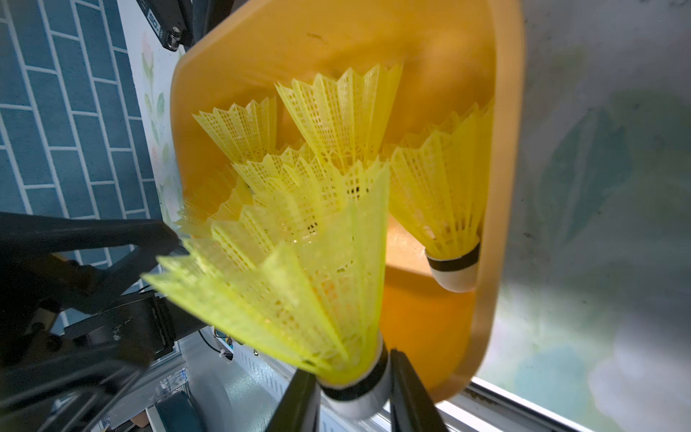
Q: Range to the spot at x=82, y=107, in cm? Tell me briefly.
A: The spot at x=82, y=107 is at a depth of 48.3 centimetres.
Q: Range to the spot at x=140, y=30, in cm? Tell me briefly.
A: The spot at x=140, y=30 is at a depth of 38.9 centimetres.
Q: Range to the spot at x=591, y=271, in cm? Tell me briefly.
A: The spot at x=591, y=271 is at a depth of 10.4 centimetres.
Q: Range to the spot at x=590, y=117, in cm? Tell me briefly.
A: The spot at x=590, y=117 is at a depth of 9.7 centimetres.
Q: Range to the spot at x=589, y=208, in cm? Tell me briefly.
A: The spot at x=589, y=208 is at a depth of 10.2 centimetres.
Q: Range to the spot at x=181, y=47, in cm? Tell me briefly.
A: The spot at x=181, y=47 is at a depth of 30.8 centimetres.
